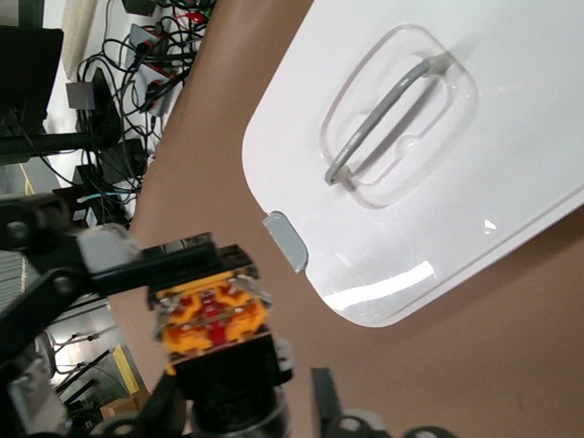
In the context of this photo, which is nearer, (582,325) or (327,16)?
(327,16)

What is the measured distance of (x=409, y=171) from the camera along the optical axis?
311 mm

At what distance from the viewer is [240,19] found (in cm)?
61.9

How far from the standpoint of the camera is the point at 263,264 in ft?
2.28

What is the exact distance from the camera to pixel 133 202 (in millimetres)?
1030

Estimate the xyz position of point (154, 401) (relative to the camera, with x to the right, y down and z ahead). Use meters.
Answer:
(-0.043, 0.058, 0.128)

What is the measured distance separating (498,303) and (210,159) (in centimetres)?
50.9

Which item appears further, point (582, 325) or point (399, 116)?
point (582, 325)

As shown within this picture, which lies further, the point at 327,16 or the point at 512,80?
the point at 327,16

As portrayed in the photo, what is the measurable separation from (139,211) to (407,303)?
0.81 meters

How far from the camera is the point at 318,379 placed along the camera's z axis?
14.5 cm

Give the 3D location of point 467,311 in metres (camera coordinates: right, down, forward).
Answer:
(0.190, 0.101, 0.459)

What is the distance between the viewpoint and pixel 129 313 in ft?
3.93

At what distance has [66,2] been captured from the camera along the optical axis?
102.3 cm

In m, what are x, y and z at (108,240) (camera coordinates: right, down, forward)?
(-0.055, 0.007, 0.124)

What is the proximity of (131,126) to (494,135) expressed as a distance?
0.86m

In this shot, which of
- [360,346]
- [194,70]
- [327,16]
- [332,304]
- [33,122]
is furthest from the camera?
[33,122]

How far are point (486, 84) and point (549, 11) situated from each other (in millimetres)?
46

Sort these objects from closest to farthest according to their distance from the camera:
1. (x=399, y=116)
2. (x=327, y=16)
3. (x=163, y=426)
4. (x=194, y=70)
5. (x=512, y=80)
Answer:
(x=163, y=426), (x=512, y=80), (x=399, y=116), (x=327, y=16), (x=194, y=70)

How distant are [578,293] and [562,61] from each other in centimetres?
23.9

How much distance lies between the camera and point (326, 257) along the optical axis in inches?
14.77

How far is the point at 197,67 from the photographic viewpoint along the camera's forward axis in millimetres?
719

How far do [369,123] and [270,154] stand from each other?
0.15 meters
